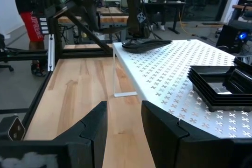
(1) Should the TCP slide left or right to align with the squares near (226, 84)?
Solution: right
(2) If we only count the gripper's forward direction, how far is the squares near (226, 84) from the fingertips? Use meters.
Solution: 0.088 m
